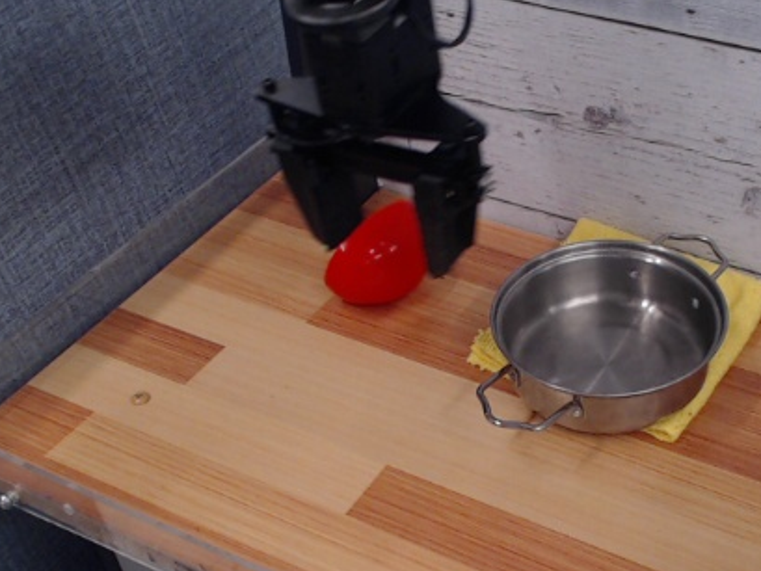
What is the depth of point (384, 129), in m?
0.419
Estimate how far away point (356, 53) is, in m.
0.399
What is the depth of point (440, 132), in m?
0.414
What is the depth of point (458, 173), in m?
0.427
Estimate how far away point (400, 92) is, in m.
0.425
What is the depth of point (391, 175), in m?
0.443
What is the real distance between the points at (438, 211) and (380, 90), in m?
0.048
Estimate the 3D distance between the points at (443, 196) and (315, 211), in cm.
7.0
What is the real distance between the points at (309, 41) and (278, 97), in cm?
4.2
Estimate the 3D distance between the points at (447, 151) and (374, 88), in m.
0.035
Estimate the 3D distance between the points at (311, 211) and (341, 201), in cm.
1.7
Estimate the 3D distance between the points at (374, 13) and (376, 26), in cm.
1.1
